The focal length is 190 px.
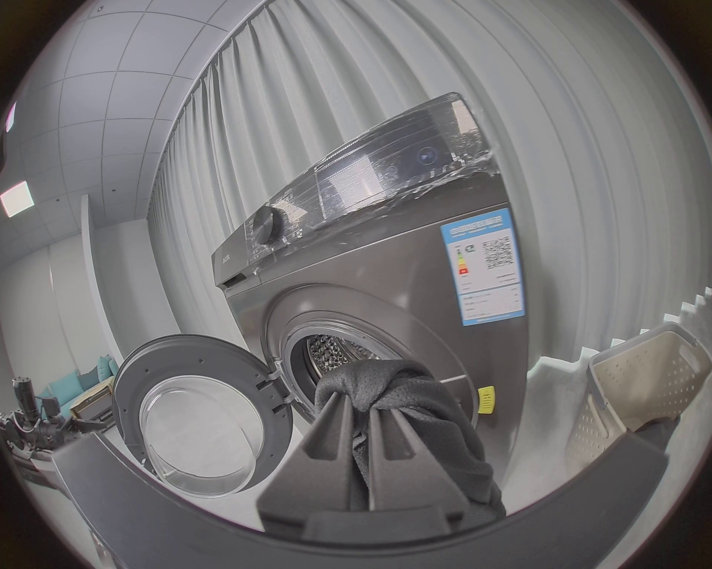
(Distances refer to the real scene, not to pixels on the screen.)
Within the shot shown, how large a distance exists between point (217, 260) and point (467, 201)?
0.514 m

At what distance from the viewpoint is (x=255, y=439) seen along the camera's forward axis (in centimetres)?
35.8

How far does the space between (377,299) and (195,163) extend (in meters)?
2.026

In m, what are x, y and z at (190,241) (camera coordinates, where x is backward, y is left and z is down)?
(-1.489, 1.610, -0.411)

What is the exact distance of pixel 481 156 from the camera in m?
0.130

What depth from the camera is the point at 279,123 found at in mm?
793

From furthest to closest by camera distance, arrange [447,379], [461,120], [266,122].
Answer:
[266,122] > [447,379] > [461,120]

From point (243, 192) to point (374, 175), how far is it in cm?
117.6

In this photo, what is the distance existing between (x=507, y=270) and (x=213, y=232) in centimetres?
170.9

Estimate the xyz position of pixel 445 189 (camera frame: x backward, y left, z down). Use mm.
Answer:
(-160, -83, -89)

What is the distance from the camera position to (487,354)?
19.0 cm

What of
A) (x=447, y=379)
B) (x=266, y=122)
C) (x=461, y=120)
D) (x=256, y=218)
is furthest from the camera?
(x=266, y=122)

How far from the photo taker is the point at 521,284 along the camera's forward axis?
15.5 cm

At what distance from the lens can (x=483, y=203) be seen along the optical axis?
151mm

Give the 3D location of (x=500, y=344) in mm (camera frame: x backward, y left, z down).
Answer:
(-180, -161, 68)

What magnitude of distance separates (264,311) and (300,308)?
102mm

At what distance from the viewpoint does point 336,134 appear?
0.739 metres

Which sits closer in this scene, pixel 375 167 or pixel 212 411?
pixel 375 167

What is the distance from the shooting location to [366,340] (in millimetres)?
270

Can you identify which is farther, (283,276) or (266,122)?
(266,122)

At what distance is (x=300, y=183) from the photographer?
9.36 inches

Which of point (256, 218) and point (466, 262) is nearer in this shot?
point (466, 262)

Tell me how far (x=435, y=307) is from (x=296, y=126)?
42.06 inches
